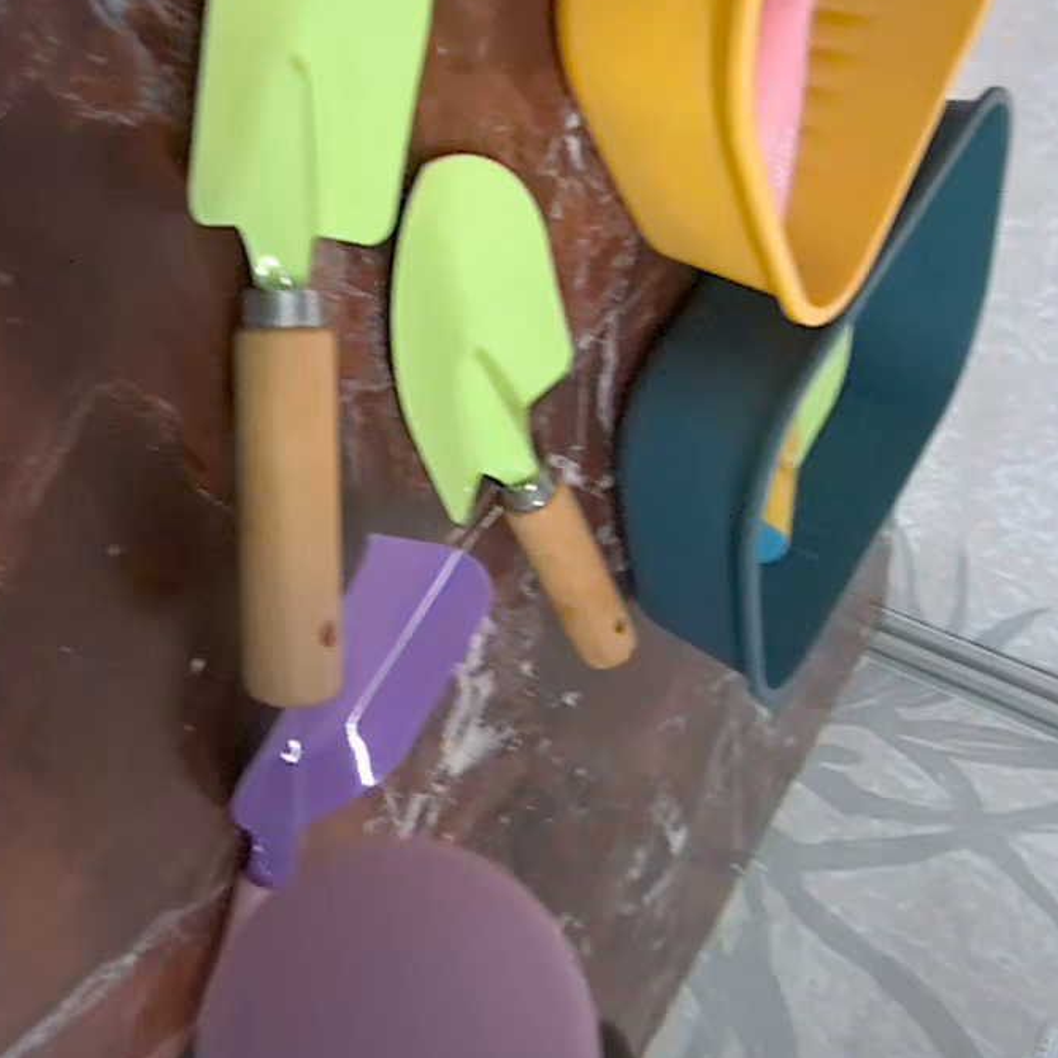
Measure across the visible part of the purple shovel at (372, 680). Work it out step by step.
Physical span ≈ 10.2 cm
Endpoints: (263, 885), (444, 547)
Span in the image = sqrt((444 - 263)^2 + (885 - 547)^2) = 383 px
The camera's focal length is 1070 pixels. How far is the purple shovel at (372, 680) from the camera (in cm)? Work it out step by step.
Depth = focal length * physical span / span in the image = 1070 * 10.2 / 383 = 28.5 cm
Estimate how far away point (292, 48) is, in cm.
22.5
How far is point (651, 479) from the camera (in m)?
0.394
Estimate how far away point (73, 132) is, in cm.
19.6
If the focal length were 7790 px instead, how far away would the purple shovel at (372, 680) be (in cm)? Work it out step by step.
Depth = focal length * physical span / span in the image = 7790 * 10.2 / 383 = 207.5 cm
